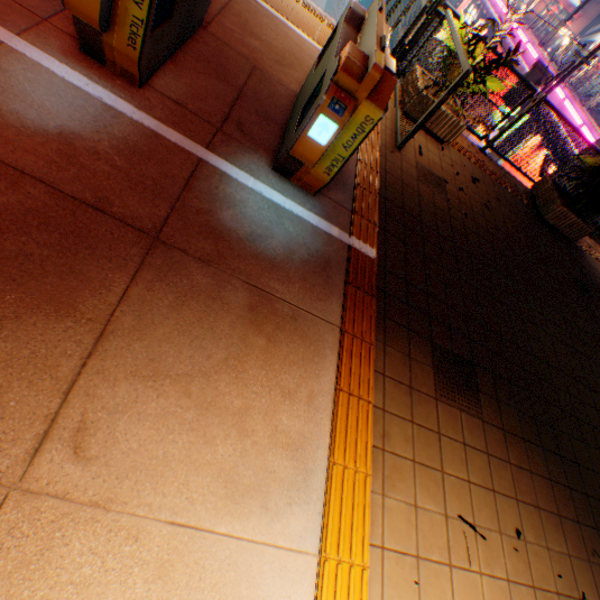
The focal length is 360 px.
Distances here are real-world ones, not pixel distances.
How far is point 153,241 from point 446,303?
304 cm

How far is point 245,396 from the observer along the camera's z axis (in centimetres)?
218

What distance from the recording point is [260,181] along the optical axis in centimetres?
326

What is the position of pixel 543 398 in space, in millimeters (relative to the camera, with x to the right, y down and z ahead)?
(2705, 1101, 4027)

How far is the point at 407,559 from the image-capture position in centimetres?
223

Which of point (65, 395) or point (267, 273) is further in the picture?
point (267, 273)

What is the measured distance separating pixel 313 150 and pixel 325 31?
452cm

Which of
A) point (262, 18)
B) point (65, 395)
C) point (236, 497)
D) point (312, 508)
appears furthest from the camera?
point (262, 18)

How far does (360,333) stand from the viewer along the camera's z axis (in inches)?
117

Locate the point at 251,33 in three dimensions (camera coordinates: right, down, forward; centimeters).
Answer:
(-62, -338, 459)

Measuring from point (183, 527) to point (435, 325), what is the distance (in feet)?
9.30

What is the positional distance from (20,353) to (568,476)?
15.2ft

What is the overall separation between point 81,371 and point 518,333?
15.3ft

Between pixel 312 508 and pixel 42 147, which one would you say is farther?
pixel 42 147

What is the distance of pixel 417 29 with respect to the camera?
561cm

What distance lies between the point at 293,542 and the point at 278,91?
4.41 m

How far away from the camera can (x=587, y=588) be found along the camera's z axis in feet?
9.65

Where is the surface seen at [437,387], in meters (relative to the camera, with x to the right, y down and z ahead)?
(1.21, 0.77, 3.17)

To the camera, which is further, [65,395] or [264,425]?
[264,425]

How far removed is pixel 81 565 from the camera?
1.44 meters

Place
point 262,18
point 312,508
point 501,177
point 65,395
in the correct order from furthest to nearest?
point 501,177
point 262,18
point 312,508
point 65,395

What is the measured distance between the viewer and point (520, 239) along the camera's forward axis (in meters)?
6.17

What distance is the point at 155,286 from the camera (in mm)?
2216
